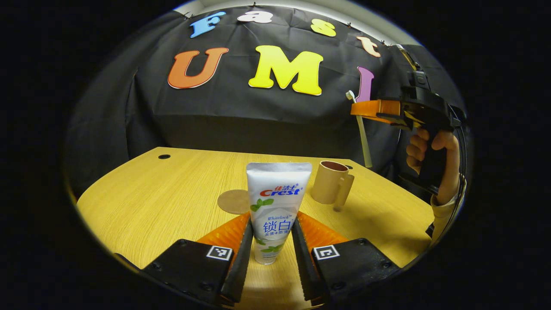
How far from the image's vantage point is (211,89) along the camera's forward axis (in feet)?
1.552

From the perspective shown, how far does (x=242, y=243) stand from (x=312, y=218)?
0.070 metres

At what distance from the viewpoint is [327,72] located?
550mm

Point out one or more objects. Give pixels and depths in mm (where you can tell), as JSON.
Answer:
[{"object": "toothpaste", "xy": [275, 206], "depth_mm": 93}, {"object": "toothbrush", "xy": [363, 137]}, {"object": "cup", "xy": [329, 182], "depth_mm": 270}, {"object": "round coaster", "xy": [233, 201], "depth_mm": 262}]

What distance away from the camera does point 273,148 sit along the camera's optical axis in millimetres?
627

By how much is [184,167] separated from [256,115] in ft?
1.203

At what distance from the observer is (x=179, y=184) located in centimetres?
27.9

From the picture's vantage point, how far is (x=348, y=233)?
0.190 meters

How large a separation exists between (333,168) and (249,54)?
64.1cm

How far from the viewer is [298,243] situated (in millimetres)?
85

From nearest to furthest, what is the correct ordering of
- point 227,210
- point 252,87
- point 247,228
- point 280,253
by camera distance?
point 247,228
point 280,253
point 227,210
point 252,87

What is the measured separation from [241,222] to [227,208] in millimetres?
147

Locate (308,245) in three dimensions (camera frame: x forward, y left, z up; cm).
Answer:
(7.7, -2.5, -7.1)

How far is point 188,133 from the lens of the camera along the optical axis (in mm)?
514

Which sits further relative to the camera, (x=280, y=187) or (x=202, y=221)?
(x=202, y=221)

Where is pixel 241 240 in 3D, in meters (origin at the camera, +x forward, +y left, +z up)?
(0.084, 0.024, -0.070)

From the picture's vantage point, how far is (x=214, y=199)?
25.8cm

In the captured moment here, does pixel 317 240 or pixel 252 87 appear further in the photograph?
pixel 252 87
